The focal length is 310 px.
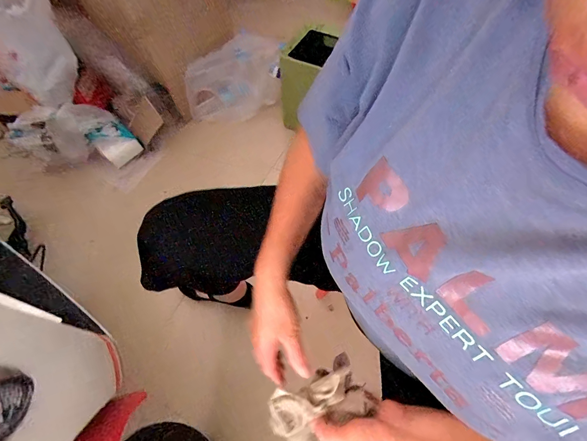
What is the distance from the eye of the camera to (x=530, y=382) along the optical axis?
0.624 feet

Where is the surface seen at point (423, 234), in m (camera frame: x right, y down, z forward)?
(0.091, 0.010, 0.216)

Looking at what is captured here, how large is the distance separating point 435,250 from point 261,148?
3.884 ft

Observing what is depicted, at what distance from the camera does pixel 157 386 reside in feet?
2.671

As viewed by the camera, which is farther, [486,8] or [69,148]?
[69,148]

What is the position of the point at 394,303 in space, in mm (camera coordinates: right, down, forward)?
(81, 67, 248)

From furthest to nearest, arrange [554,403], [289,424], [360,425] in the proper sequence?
[289,424]
[360,425]
[554,403]

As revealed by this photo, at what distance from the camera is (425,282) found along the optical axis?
0.741 ft

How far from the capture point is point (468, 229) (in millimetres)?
192

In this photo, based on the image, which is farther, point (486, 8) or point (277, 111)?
point (277, 111)

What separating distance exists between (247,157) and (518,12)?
119.9 cm

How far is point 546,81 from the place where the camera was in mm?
157

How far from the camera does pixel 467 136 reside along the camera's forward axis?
0.188 meters

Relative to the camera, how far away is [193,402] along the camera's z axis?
2.718 feet

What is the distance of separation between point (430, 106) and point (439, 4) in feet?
0.191

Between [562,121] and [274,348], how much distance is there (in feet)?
1.237

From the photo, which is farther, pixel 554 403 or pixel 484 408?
pixel 484 408

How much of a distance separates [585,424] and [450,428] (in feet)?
0.596

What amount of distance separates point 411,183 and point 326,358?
753mm

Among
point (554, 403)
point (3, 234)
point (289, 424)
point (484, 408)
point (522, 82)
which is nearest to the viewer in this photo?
point (522, 82)

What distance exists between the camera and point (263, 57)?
1125 millimetres

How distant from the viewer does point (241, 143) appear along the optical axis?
48.62 inches

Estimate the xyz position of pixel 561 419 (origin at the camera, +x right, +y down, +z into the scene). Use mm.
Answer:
(162, 120, 186)
